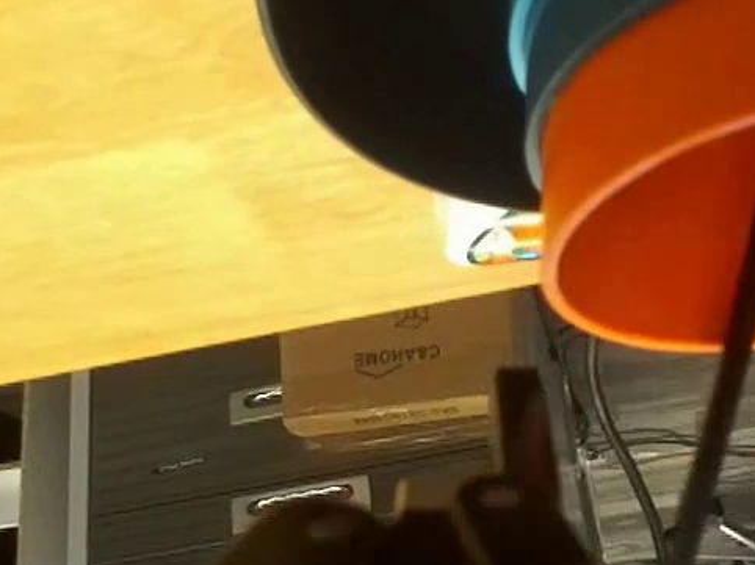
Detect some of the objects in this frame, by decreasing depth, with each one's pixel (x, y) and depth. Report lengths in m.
1. black drawer cabinet: [205, 421]; 1.750 m
2. cardboard box: [428, 371]; 1.585 m

